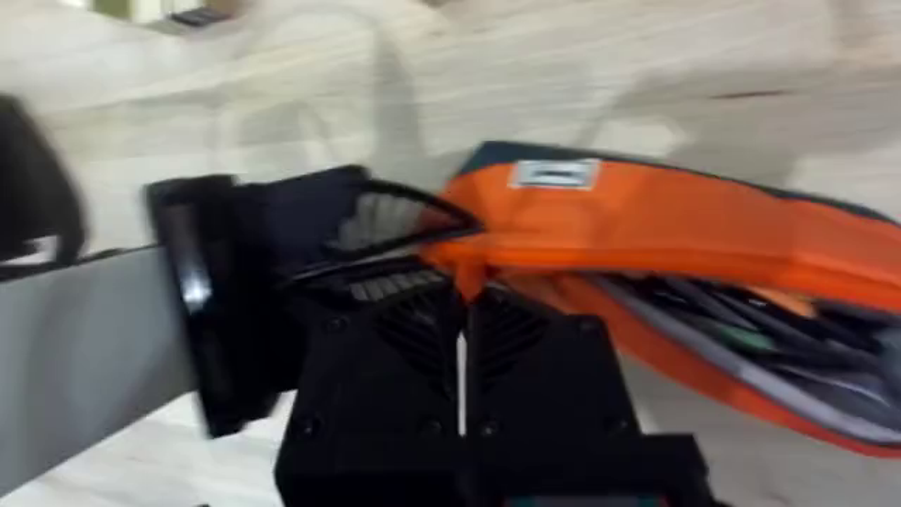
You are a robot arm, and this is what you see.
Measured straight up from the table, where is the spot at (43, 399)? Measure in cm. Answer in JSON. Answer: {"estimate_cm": 21.1}
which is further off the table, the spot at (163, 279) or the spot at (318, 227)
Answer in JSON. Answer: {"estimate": "spot at (163, 279)"}
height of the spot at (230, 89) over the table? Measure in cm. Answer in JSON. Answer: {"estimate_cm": 0.0}
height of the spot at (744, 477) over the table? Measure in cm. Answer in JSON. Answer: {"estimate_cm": 0.0}
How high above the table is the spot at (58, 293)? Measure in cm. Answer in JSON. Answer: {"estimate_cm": 20.2}
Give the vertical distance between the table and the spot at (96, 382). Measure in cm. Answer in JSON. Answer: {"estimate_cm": 19.6}
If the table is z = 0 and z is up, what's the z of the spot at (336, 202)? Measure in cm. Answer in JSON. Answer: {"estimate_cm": 12.2}
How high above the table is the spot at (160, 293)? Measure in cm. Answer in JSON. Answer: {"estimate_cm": 16.9}
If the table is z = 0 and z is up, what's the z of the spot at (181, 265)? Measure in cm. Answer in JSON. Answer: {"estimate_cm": 16.4}
